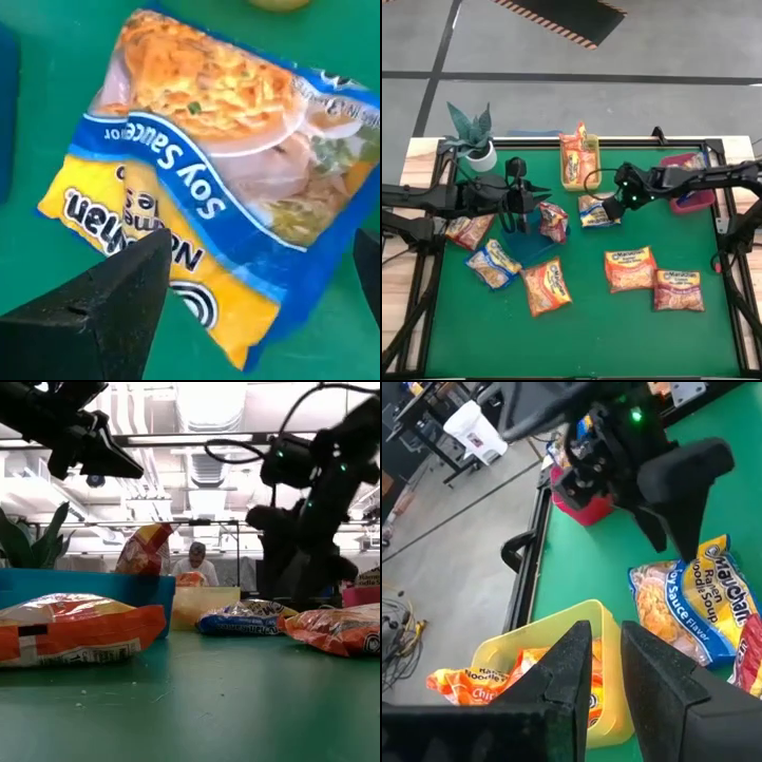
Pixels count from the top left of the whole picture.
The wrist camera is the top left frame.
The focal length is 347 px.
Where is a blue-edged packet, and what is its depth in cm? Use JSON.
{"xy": [218, 181], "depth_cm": 12.0}
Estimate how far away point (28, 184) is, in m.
0.21
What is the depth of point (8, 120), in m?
0.21
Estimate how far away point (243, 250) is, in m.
0.12
